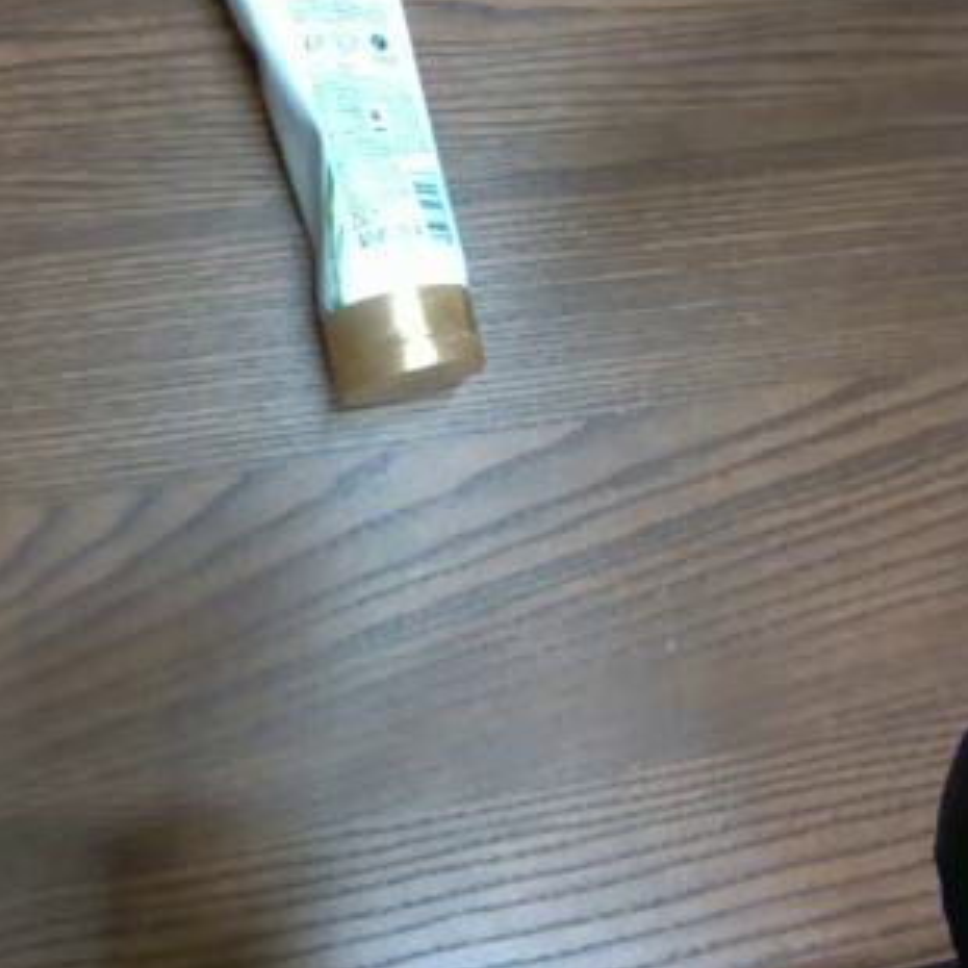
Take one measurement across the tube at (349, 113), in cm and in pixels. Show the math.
Real size ≈ 4.7 cm
Edge pixels: (280, 135), (420, 92)
Size in pixels = sqrt((420 - 280)^2 + (135 - 92)^2) = 146 px
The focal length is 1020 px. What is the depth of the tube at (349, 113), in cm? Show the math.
Depth = focal length * real size / size in pixels = 1020 * 4.7 / 146 = 32.8 cm
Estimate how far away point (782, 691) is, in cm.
35.6
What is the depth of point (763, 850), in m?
0.351
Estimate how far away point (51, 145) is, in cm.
34.6
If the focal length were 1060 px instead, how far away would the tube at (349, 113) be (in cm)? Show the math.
Depth = focal length * real size / size in pixels = 1060 * 4.7 / 146 = 34.1 cm
